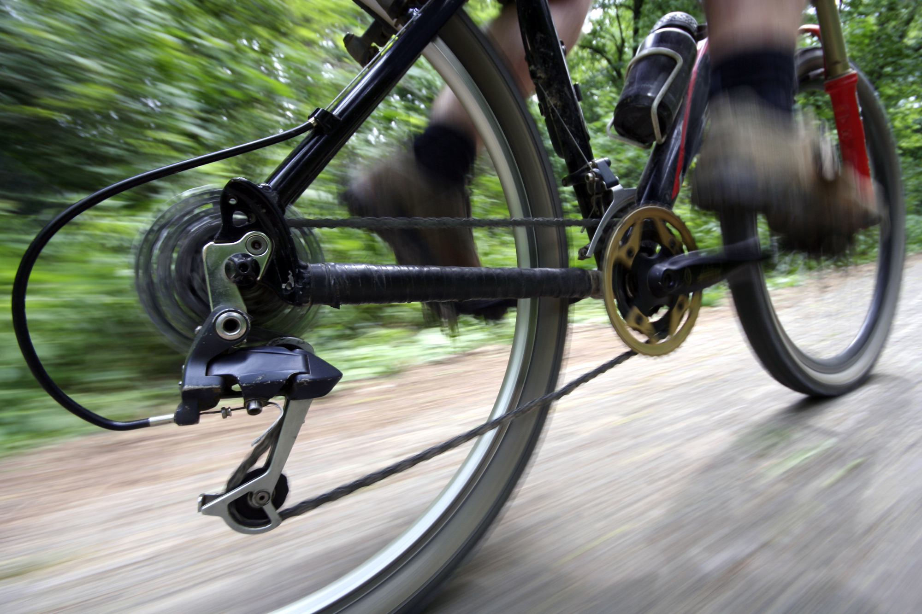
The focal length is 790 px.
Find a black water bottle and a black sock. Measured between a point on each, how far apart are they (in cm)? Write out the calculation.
Black water bottle: pixel (657, 79), depth ≈ 106.9 cm
Black sock: pixel (758, 76), depth ≈ 96.1 cm
Offset in the image plane ≈ 9.9 cm
Depth offset = 106.9 - 96.1 = 10.8 cm
Distance = √(offset in the image plane² + depth offset²) = √(9.9² + 10.8²) = 14.7 cm
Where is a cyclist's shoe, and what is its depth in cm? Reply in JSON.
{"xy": [782, 177], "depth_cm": 96.4}
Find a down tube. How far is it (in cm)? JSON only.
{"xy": [677, 140], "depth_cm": 109.4}
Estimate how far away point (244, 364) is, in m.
0.723
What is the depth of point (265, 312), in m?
0.776
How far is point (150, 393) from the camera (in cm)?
138.8
